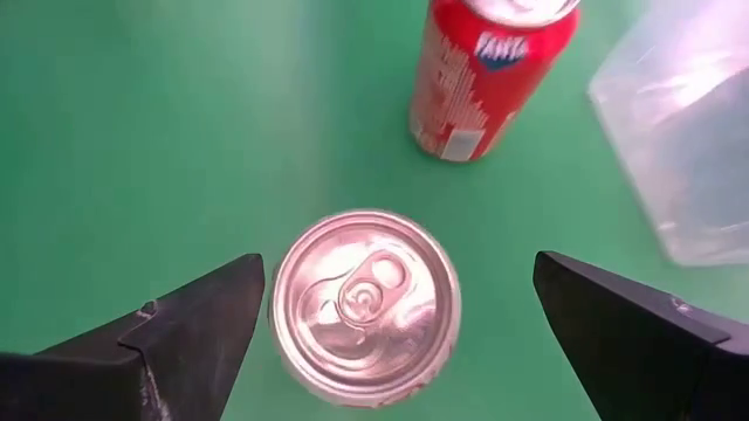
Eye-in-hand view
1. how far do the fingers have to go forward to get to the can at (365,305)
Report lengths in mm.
6 millimeters
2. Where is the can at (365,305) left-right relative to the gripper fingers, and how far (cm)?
1.3 centimeters left
